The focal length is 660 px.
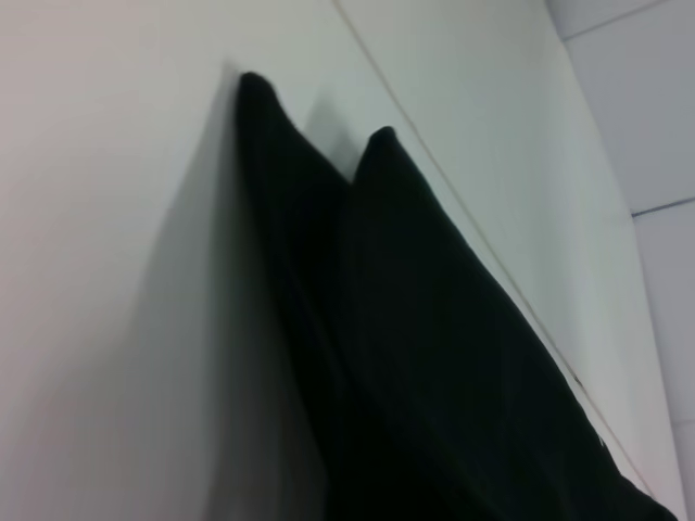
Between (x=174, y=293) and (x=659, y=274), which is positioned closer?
(x=174, y=293)

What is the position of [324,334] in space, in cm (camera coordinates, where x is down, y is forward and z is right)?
(2.2, 21.0, -0.5)

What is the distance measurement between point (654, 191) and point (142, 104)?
1.09 meters

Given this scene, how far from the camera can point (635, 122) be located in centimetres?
100.4

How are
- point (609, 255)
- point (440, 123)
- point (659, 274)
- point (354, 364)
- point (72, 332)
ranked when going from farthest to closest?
1. point (659, 274)
2. point (609, 255)
3. point (440, 123)
4. point (354, 364)
5. point (72, 332)

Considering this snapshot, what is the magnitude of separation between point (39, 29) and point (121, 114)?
2.7cm

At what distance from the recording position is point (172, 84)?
192 mm

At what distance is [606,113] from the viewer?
997 mm

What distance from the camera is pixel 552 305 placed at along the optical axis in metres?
0.52

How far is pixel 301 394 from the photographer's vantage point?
0.21 meters

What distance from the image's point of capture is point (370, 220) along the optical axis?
0.26m

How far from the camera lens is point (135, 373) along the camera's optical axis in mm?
156

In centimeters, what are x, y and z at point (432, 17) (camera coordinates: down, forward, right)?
(-15.7, 42.4, 5.9)

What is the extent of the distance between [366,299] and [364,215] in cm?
3.6

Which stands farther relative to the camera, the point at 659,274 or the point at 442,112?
the point at 659,274

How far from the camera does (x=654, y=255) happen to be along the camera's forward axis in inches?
43.10

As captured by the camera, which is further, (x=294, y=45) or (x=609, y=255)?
(x=609, y=255)

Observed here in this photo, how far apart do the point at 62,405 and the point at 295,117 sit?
14.4 centimetres

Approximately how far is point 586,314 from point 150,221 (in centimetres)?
53.5

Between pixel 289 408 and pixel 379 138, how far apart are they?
0.13m

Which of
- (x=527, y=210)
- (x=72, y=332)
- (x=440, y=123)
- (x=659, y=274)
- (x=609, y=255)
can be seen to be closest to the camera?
(x=72, y=332)

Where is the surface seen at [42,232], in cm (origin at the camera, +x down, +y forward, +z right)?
(-0.7, 14.4, -6.4)

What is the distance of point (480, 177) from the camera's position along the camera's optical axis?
1.422 ft
